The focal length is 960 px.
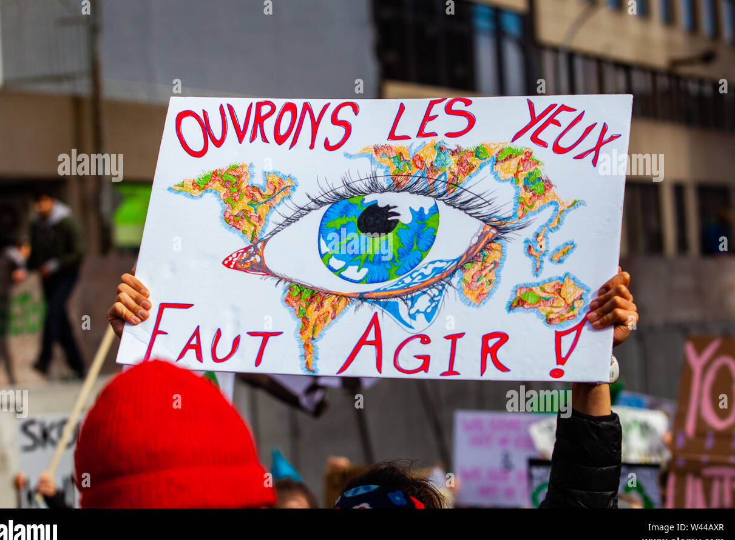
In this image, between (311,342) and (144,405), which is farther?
(311,342)

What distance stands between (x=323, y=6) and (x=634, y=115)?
1372 centimetres

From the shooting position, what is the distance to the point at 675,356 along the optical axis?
13508 mm

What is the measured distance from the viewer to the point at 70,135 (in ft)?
60.2

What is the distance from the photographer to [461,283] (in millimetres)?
2244

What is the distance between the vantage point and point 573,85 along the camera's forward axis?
29207 mm

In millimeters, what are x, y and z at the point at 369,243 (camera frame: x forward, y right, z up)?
(2313, 4, 65)

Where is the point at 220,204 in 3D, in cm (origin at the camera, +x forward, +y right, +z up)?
(236, -36, 16)

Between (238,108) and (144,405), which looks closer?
(144,405)

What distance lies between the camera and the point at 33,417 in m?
5.65

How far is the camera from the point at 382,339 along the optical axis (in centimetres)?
218

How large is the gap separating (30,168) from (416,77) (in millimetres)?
10122

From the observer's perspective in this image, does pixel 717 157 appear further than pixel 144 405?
Yes

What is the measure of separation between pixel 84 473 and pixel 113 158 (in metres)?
17.2

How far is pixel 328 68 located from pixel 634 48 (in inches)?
647

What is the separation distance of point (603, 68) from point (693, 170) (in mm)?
7146

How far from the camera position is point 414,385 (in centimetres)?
1029

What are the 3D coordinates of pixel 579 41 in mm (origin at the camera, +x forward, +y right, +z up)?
(29714, 6579, 7087)

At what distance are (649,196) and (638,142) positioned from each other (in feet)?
6.83

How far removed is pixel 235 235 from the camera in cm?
232

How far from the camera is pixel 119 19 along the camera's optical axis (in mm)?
17930

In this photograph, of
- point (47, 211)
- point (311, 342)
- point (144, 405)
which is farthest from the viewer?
point (47, 211)

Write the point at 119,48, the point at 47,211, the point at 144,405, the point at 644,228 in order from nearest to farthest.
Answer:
the point at 144,405 → the point at 47,211 → the point at 119,48 → the point at 644,228
